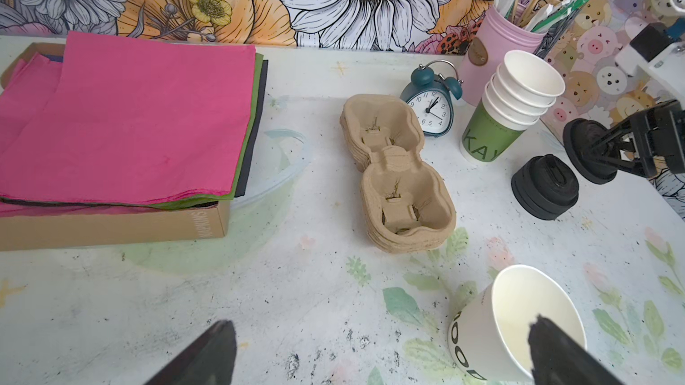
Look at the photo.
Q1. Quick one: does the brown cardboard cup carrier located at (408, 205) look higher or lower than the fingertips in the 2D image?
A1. In the 2D image, the brown cardboard cup carrier located at (408, 205) appears higher than the fingertips.

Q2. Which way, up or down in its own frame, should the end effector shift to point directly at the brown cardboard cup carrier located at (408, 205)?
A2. You'd move down.

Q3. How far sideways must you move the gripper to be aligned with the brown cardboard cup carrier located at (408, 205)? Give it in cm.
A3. About 3.5 cm right, I think.

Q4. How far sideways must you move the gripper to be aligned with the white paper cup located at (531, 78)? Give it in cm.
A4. About 19.5 cm right, I think.

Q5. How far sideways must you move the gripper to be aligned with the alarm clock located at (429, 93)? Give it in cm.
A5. About 7.4 cm right, I think.

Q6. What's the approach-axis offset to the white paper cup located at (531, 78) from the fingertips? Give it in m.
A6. That'd be 0.334 m.

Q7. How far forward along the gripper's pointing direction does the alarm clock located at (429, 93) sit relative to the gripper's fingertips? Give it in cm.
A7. 39.9 cm in the pointing direction.

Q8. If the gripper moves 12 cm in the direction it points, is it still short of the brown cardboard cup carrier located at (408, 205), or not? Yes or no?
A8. Yes.

